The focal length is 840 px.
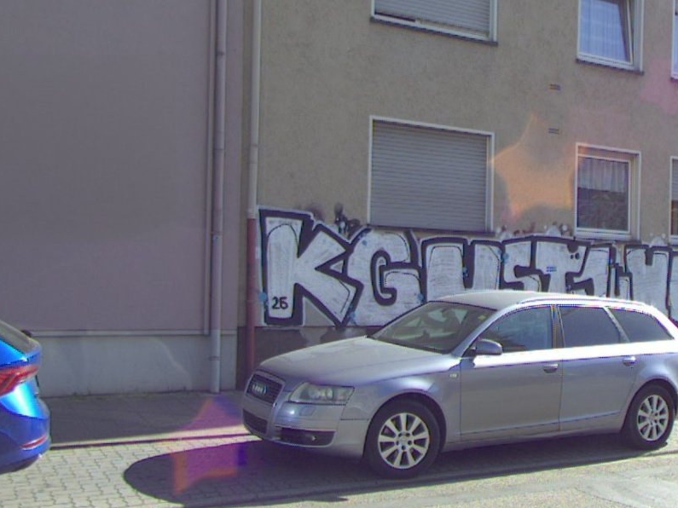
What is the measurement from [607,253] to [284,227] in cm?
568

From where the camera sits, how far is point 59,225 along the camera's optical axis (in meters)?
9.93

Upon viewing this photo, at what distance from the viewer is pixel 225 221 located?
10.7 meters

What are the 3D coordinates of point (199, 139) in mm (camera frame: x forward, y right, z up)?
(10595, -1688, 1356)

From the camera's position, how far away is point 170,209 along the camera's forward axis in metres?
10.4

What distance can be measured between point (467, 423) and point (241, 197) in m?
4.90

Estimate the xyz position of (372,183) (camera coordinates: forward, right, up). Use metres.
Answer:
(11.82, 0.48, 0.94)

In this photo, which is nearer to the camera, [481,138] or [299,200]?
[299,200]

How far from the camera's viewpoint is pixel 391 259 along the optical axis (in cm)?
1175

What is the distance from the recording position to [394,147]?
12.0 metres

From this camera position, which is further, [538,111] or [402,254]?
[538,111]

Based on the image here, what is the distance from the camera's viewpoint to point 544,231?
13.0m

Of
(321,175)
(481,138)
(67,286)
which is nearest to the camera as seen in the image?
(67,286)

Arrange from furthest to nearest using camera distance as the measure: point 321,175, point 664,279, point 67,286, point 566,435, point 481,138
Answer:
point 664,279, point 481,138, point 321,175, point 67,286, point 566,435

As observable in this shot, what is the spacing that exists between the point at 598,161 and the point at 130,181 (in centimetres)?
767

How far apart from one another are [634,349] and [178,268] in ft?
18.0

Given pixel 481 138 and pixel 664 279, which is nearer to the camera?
pixel 481 138

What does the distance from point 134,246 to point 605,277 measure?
753cm

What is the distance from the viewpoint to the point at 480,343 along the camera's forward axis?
23.2ft

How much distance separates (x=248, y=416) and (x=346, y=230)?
187 inches

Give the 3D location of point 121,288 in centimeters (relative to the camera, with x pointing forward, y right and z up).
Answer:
(1022, -256, -40)

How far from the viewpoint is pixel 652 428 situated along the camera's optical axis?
808 centimetres

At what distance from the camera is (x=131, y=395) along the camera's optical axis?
9865mm
